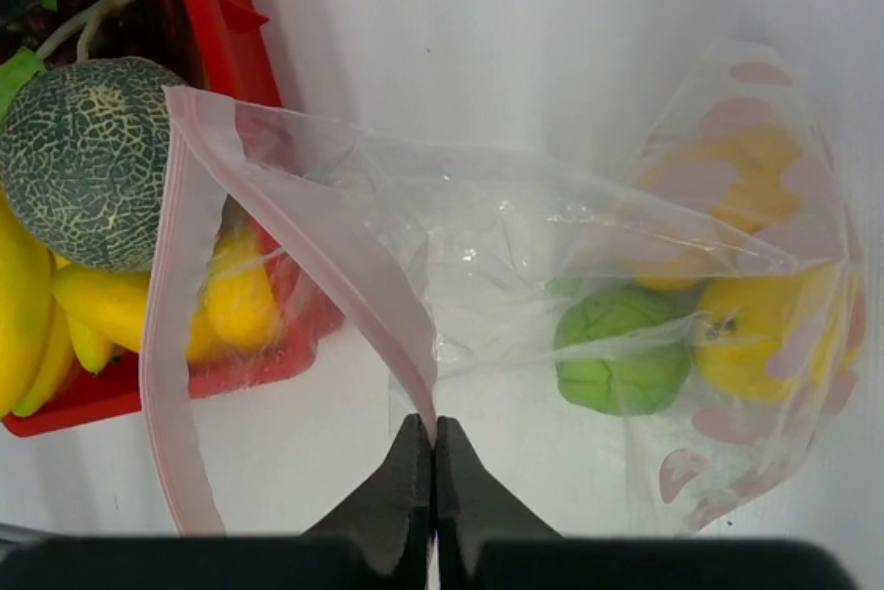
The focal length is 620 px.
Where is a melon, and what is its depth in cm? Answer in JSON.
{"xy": [82, 139], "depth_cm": 29.1}
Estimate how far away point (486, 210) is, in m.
0.367
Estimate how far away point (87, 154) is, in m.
0.292
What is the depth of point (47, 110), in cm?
29.3
